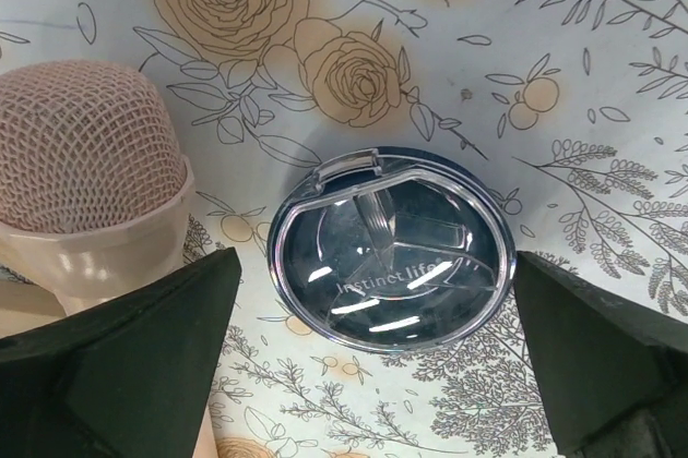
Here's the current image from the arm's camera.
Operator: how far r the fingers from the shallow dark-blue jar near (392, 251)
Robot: Close to 11 millimetres.
